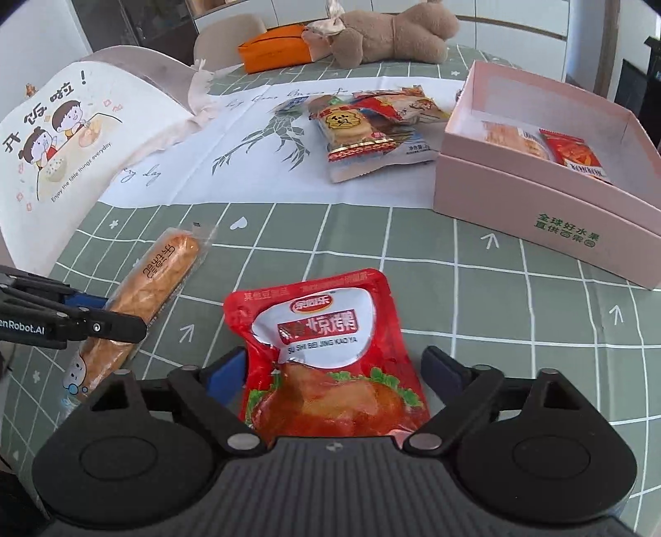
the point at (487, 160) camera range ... 15.7 cm
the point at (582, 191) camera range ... 13.2 cm
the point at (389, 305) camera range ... 15.4 cm
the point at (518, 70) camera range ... 22.4 cm
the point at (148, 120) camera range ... 34.7 cm
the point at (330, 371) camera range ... 12.5 cm
